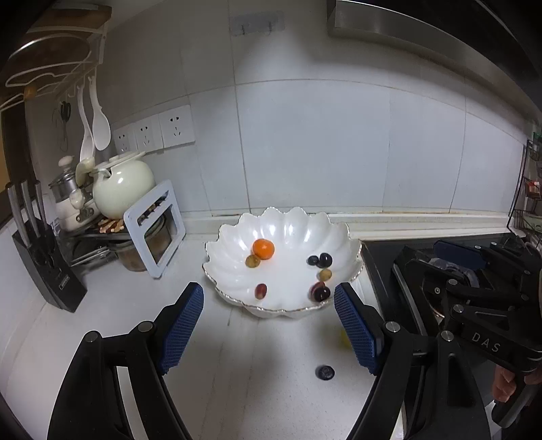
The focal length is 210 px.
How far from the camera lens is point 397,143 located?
37.9cm

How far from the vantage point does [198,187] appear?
1.610ft

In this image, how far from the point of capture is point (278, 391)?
0.211m

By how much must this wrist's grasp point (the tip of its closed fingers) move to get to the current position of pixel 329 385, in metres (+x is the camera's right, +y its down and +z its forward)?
(0.080, 0.171, 0.080)

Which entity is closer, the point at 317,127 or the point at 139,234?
the point at 139,234

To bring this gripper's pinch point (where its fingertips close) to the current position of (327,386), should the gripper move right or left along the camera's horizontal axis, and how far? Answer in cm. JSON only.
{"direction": "right", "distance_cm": 7.7}

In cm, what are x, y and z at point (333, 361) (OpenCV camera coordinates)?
(9.1, 18.6, 23.9)

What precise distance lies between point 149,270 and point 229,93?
40.2cm

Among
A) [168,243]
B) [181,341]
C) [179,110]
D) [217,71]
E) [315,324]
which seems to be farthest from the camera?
[168,243]

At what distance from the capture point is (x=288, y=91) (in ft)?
1.155

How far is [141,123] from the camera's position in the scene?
395mm

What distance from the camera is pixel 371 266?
1.259 feet

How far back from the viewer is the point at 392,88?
310 millimetres

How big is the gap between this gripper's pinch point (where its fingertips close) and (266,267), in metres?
0.281

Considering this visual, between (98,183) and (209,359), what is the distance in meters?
0.396

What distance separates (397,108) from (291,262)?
0.416 metres

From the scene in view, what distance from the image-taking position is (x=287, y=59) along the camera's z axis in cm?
31.2

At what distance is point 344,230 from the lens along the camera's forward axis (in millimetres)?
401

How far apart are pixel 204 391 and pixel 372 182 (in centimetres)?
52.5

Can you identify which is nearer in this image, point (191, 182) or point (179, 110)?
point (179, 110)

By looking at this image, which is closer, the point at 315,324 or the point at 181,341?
the point at 181,341

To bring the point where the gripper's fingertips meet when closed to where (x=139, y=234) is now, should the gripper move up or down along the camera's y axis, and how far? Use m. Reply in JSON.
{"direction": "up", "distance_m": 0.026}

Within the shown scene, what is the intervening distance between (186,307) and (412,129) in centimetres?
52.7

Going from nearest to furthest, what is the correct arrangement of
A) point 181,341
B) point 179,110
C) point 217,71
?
point 181,341 → point 217,71 → point 179,110

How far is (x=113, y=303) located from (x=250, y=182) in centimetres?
42.2

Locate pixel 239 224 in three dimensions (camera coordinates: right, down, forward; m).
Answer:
(-0.063, -0.011, 0.451)

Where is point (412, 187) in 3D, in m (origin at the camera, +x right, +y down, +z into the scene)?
(0.367, -0.107, 0.431)
